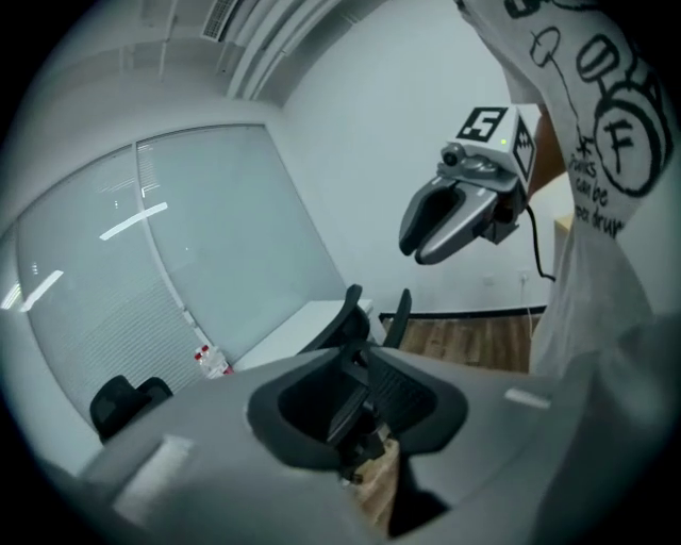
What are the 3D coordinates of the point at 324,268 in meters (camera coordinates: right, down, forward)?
(-0.166, -0.034, 1.378)

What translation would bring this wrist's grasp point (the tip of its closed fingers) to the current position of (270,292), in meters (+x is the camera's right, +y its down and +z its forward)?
(-0.502, 0.080, 0.927)

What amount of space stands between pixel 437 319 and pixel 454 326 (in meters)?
0.19

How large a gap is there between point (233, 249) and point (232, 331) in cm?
50.9

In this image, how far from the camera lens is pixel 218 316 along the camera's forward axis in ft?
2.58

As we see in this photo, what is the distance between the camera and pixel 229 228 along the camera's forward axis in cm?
89.1

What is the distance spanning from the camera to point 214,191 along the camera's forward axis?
826 millimetres

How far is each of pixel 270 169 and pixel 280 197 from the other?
26.6 cm

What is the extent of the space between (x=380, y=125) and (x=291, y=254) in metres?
1.18

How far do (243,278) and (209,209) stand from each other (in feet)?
1.65

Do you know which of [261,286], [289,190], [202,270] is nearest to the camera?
[202,270]

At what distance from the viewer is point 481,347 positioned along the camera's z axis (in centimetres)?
94.9

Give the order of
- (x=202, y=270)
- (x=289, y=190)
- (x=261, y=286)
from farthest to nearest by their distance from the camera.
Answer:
(x=289, y=190) > (x=261, y=286) > (x=202, y=270)

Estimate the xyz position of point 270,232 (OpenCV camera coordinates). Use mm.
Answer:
(-525, -292, 1087)

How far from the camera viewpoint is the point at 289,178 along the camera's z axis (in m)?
1.24

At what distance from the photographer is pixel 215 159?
81.9cm

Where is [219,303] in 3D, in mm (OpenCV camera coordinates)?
(-729, 184, 803)

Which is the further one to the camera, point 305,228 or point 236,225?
point 305,228

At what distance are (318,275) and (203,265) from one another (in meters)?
0.83

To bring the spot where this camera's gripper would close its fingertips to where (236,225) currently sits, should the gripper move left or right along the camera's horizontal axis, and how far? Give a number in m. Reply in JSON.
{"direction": "left", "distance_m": 0.711}

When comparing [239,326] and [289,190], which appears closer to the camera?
[239,326]

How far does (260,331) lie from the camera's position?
94.1 centimetres

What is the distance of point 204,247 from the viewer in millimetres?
779

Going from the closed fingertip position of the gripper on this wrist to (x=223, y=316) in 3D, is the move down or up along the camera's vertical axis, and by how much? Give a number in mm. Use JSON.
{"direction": "down", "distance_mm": 208}

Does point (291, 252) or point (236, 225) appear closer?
point (236, 225)

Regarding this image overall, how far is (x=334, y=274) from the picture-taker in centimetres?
145.4

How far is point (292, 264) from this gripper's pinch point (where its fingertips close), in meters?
1.14
